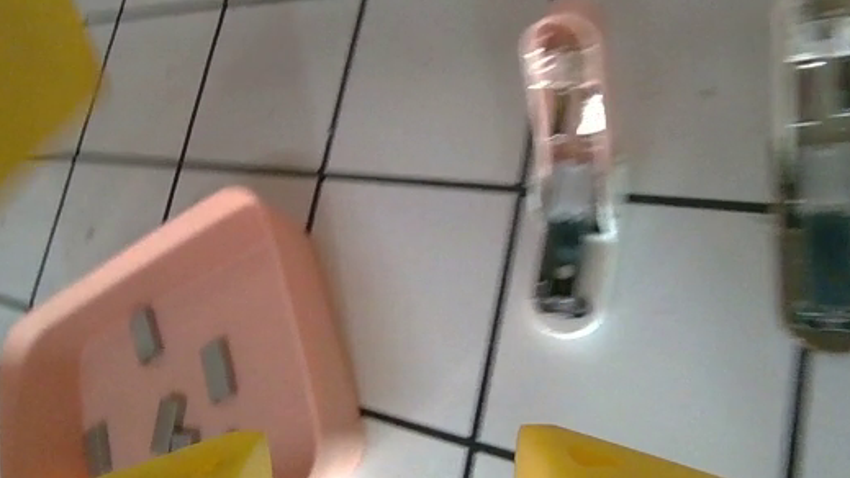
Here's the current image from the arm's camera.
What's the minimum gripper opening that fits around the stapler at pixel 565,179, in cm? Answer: Approximately 2.9 centimetres.
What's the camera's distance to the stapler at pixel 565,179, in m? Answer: The camera is 0.225 metres from the stapler at pixel 565,179.
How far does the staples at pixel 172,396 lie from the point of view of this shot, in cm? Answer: 31.8 centimetres, roughly.
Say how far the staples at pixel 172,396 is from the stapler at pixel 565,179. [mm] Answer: 216 millimetres or so.
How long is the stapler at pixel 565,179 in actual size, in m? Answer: Roughly 0.109 metres.
